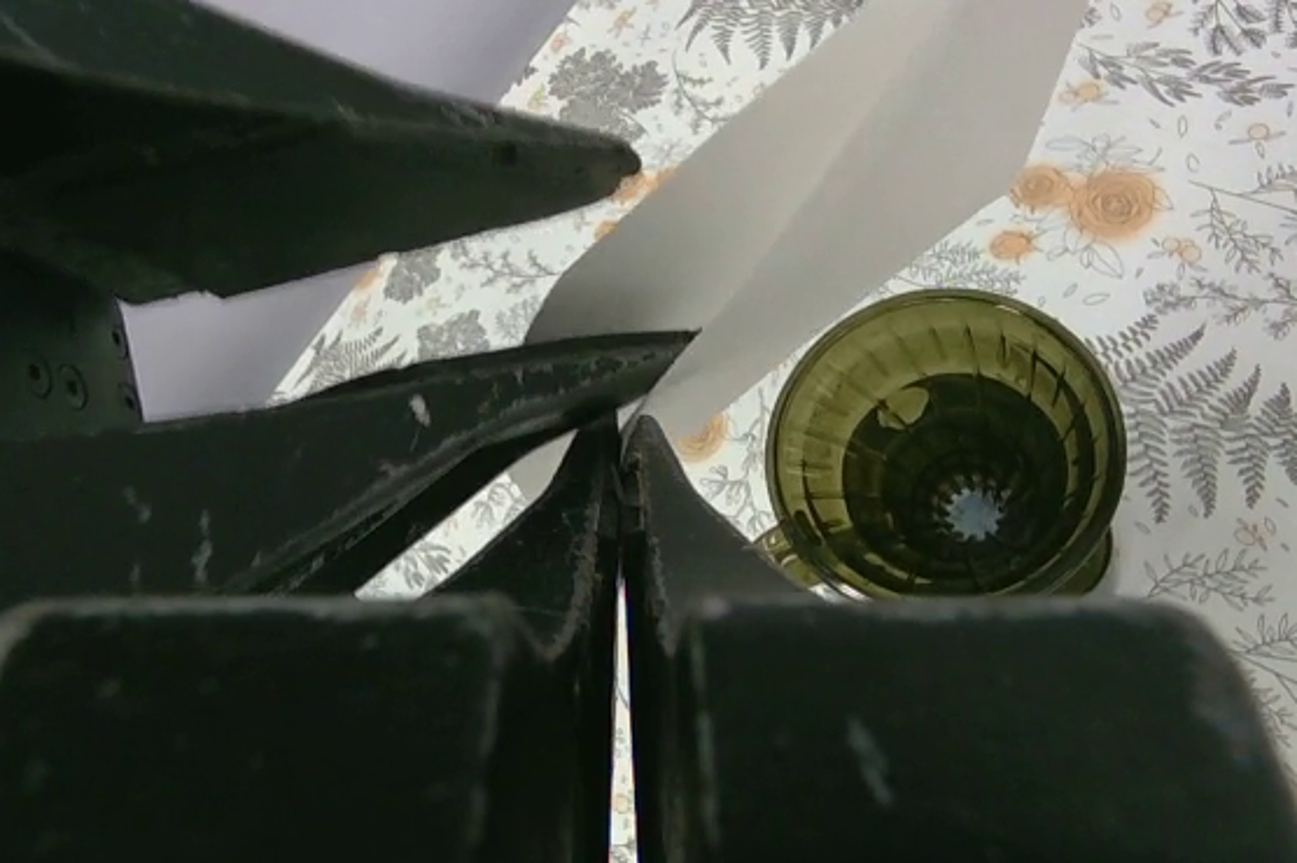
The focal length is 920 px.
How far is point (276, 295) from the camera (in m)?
0.79
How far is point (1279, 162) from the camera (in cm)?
46.1
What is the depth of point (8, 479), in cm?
6.6
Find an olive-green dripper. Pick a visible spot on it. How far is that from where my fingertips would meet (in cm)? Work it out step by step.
Where the fingertips would meet: pixel (619, 438), depth ≈ 14.9 cm
Olive-green dripper: pixel (945, 444), depth ≈ 33.3 cm
Forward = object depth - fingertip depth = 33.3 - 14.9 = 18.4 cm
Right of the fingertips ≈ 11.7 cm
Down from the fingertips ≈ 2.4 cm
Distance = sqrt(forward^2 + right^2 + down^2) = sqrt(18.4^2 + 11.7^2 + 2.4^2) = 21.9 cm
